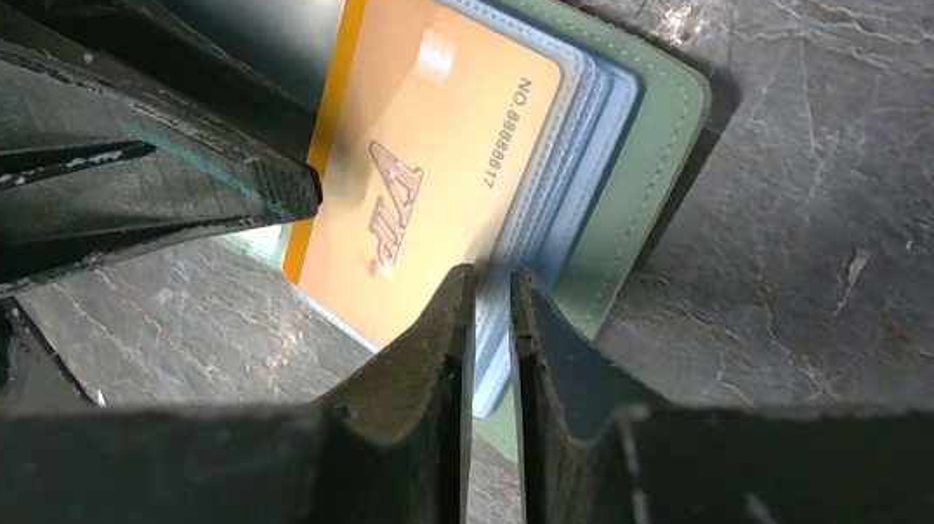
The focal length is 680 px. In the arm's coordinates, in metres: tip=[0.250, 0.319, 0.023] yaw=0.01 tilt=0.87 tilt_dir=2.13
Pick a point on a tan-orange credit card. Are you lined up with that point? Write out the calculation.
Tan-orange credit card: pixel (436, 103)
Going straight down, the gripper lands at: (518, 269)
Error right in the picture ≈ -0.011 m
Error up in the picture ≈ 0.039 m
Picture right, in the arm's axes = (cos(yaw), sin(yaw)) = (cos(0.01), sin(0.01)) = (1.000, 0.010)
Picture up, in the arm's axes = (-sin(yaw), cos(yaw)) = (-0.010, 1.000)
Move = error right × picture right + error up × picture up = -0.011 × (1.000, 0.010) + 0.039 × (-0.010, 1.000) = (-0.011, 0.039) m
Goal = tip + move = (0.250, 0.319) + (-0.011, 0.039) = (0.239, 0.358) m
Distance to move = √((-0.011)² + 0.039²) = 0.041 m
Lined up (within 0.02 m)? 0.041 ≥ 0.02, so no
